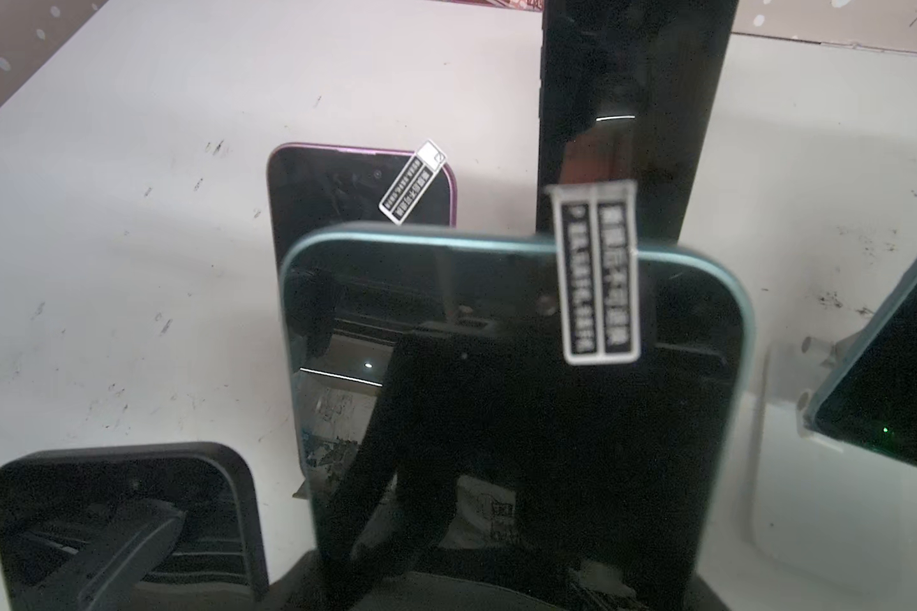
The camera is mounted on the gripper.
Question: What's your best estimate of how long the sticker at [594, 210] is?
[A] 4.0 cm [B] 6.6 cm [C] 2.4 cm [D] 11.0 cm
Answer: [C] 2.4 cm

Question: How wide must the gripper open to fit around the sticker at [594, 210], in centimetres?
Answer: 1.1 cm.

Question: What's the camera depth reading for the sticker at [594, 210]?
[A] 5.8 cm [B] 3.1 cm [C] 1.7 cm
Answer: [A] 5.8 cm

